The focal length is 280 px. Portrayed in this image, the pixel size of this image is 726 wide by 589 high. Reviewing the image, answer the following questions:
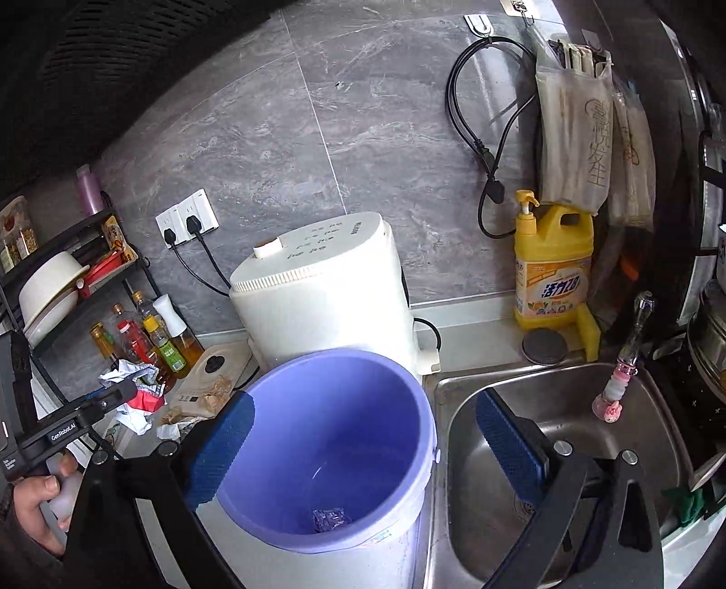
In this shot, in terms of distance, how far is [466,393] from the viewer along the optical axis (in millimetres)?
382

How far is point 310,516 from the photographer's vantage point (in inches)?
10.37

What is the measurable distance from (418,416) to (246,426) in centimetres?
13.0

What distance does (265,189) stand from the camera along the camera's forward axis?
43.9 centimetres

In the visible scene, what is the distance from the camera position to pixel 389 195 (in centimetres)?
41.9

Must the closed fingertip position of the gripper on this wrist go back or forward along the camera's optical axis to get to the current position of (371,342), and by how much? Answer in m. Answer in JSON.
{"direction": "forward", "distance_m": 0.167}

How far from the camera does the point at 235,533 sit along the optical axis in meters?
0.26

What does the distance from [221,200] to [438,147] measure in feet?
1.32

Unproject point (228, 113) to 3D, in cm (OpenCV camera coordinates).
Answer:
(-24.0, -35.2, 36.0)

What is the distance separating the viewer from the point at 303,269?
257mm

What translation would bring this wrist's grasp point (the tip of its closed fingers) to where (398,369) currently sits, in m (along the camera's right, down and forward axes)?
(0.030, 0.014, 0.106)

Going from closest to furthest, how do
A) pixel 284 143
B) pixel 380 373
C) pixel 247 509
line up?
pixel 247 509
pixel 380 373
pixel 284 143

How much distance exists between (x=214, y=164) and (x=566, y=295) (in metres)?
0.66

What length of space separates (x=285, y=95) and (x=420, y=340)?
475mm

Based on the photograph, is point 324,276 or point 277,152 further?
point 277,152

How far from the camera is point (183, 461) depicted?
0.06 meters

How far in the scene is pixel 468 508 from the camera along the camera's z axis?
28.6 cm

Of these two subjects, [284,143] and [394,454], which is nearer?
[394,454]

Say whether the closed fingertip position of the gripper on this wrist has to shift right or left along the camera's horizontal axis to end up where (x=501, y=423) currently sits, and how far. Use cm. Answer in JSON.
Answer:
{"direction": "right", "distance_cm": 4.8}

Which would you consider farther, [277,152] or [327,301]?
[277,152]

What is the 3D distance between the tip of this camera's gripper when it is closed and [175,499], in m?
0.10

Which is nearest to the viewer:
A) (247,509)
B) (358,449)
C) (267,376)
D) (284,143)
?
(247,509)

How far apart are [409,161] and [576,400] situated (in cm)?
49.6

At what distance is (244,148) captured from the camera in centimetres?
39.8

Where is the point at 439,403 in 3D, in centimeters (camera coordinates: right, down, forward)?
(11.1, 13.5, 38.1)

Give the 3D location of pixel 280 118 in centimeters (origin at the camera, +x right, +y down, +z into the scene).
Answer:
(-13.5, -31.7, 36.5)

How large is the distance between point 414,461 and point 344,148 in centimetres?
42.4
